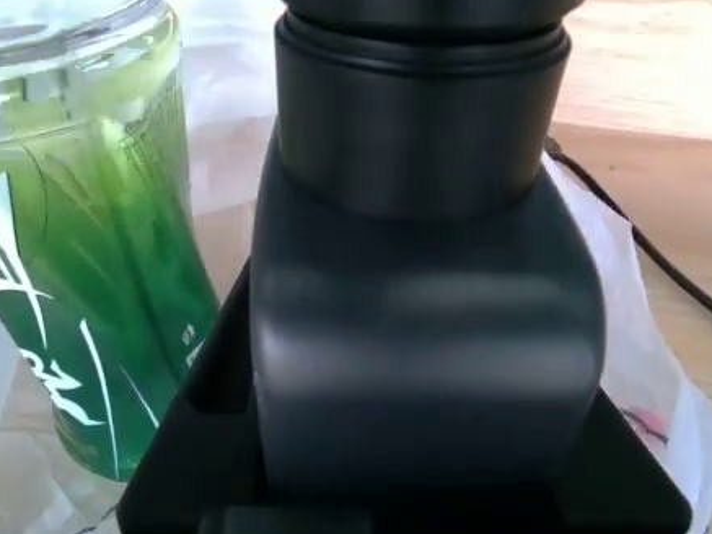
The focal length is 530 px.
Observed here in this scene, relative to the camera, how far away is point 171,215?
143mm

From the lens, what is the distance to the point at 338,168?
0.203 feet

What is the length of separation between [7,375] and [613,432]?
197mm

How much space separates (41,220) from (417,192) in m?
0.09

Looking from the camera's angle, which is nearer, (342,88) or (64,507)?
(342,88)

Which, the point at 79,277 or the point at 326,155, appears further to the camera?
the point at 79,277

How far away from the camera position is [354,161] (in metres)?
0.06

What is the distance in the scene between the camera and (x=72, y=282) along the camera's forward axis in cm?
12.6

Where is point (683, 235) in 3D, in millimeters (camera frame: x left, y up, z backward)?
(-195, 19, -325)

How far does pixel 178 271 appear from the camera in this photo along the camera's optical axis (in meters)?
0.15

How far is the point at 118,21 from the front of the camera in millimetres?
104

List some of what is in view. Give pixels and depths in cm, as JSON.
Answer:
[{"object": "scanner", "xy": [417, 310], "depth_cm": 5.7}]

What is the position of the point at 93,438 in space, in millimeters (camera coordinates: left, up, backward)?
(83, -54, -164)

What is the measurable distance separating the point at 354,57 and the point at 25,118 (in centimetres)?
7.7

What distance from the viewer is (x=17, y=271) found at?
12.0 centimetres

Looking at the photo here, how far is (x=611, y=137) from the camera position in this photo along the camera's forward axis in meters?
0.38
